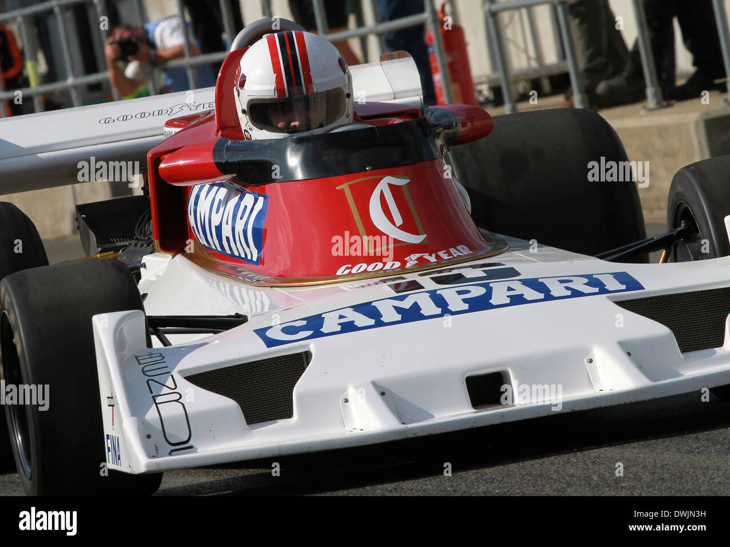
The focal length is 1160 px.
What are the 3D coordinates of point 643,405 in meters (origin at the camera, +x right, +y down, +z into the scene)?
(0.97, 0.46, 4.03)

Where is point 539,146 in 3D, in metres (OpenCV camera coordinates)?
(0.80, -0.59, 5.34)

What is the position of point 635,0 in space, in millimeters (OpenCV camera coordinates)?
(1865, -1883, 7981)

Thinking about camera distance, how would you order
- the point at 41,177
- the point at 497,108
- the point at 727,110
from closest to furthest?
the point at 41,177
the point at 727,110
the point at 497,108

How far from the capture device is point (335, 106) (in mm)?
4535

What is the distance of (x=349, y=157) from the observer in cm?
417

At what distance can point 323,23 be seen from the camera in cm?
992

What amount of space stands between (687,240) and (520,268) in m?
0.88

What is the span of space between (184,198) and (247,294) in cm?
119

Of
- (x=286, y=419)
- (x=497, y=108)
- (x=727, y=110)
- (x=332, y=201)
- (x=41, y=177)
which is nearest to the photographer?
(x=286, y=419)

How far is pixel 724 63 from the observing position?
26.2ft

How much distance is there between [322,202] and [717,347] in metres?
1.45

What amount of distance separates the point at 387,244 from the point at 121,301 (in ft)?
3.25

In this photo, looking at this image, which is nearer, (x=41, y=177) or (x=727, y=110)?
(x=41, y=177)

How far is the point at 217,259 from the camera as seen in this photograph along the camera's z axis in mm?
4768

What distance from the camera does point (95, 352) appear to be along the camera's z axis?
3416 millimetres

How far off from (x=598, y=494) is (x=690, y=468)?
321mm

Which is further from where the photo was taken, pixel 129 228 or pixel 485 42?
pixel 485 42

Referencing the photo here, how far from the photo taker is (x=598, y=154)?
5334mm

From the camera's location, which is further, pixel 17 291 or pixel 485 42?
pixel 485 42

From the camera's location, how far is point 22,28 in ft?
41.5

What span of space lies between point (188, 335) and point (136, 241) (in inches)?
65.1

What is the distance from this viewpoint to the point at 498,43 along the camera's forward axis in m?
9.04
